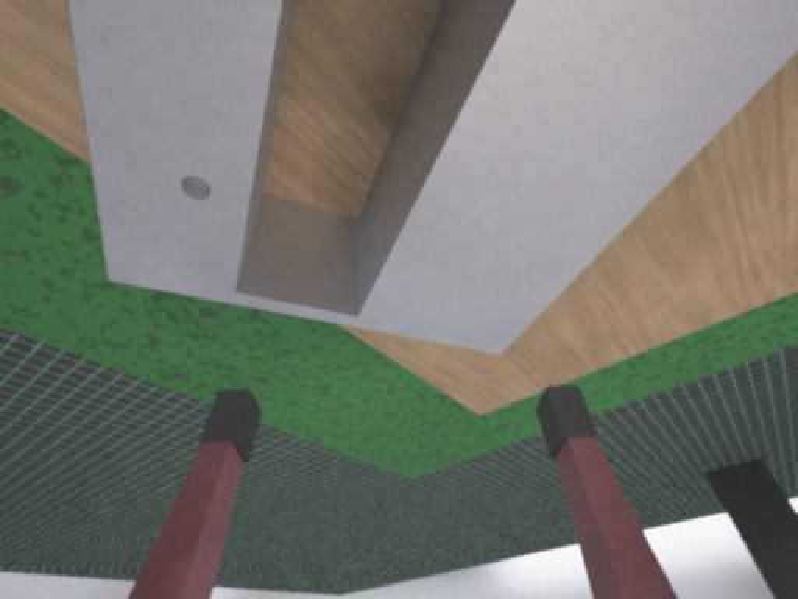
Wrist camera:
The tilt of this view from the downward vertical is 48°.
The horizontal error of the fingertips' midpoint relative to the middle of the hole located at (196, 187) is 72 mm.
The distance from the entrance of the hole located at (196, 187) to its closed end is 4 mm.
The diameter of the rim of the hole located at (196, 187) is 6 mm.
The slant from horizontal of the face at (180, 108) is 0°.
